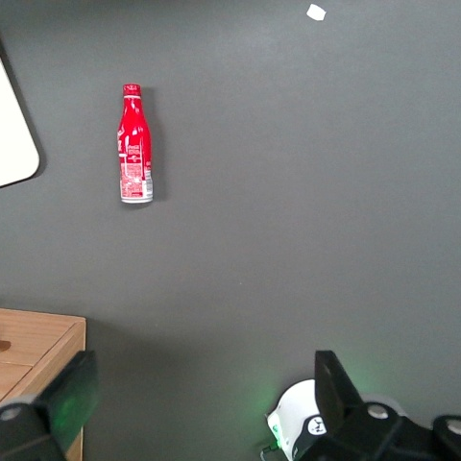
Along its longest axis, the bottle measures 0.191 metres.
Measured from the camera, the bottle is 0.591 metres away.
A grasp on the bottle requires a jaw opening of about 0.050 metres.
